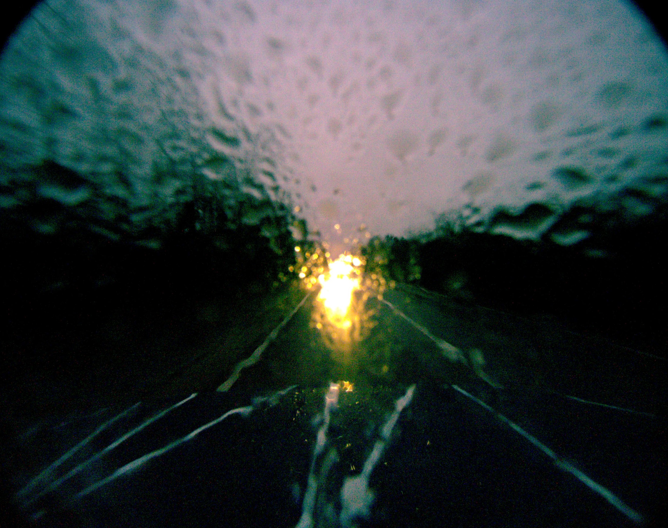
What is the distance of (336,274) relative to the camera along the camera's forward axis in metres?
28.0

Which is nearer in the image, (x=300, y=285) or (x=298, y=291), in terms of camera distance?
(x=298, y=291)

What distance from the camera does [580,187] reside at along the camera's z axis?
19.4 meters

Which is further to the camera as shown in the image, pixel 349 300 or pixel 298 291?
pixel 298 291

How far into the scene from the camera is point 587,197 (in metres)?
18.9

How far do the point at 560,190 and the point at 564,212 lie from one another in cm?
276

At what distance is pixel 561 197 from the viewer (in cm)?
2093

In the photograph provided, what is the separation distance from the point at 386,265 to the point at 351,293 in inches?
1388

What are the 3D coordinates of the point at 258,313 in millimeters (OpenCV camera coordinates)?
(-3095, 1892, 9463)

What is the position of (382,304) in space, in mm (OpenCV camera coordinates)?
(1885, 1538, 9477)

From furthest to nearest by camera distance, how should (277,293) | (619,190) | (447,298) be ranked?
(619,190) → (277,293) → (447,298)

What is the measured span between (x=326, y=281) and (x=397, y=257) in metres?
40.1

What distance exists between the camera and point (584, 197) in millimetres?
18901

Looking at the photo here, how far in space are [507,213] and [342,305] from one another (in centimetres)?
3186

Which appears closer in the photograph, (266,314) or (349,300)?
(266,314)

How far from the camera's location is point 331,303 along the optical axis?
9831 millimetres

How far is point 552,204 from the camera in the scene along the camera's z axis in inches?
832

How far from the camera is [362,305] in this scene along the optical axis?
9.27 m

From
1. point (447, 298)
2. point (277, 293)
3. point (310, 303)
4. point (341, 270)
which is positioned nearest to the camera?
point (310, 303)

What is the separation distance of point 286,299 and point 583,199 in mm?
24702

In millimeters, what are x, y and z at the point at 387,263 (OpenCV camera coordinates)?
(10684, -595, 47615)

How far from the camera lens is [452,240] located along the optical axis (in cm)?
4020

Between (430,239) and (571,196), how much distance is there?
33.0 meters
